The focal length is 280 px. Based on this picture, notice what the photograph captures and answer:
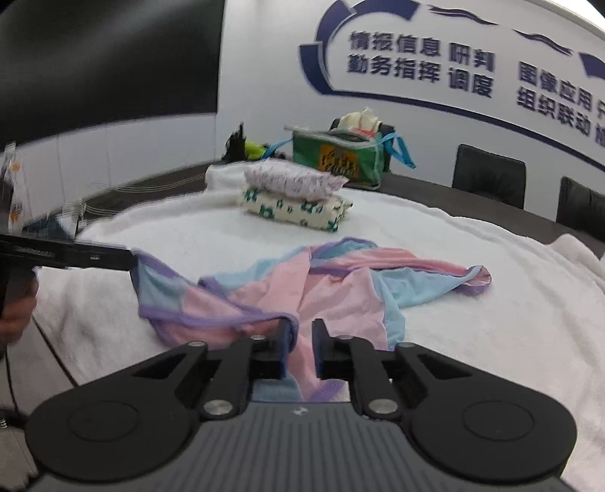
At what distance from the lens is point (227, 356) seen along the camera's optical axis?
0.082 m

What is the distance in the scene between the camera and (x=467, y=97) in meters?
1.685

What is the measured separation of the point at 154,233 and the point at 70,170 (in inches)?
69.87

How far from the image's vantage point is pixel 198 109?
2.324 metres

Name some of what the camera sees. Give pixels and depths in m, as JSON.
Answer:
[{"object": "white towel", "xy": [473, 322], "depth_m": 0.240}]

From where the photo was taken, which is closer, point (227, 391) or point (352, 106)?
point (227, 391)

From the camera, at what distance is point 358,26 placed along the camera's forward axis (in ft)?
6.048

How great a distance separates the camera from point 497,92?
1.532 m

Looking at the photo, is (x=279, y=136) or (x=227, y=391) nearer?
(x=227, y=391)

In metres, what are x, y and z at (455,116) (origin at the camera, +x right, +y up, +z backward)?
(1.192, 1.096, -1.802)

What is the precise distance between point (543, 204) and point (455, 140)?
35.84 inches

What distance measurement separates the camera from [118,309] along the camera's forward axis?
8.90 inches

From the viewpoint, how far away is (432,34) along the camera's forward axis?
1.584m

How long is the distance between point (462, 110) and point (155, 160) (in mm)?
2561

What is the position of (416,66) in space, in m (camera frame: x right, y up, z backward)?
(0.914, 1.530, -1.786)

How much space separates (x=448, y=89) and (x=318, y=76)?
1.164m

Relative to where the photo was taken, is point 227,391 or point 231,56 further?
point 231,56

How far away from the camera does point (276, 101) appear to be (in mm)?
2500
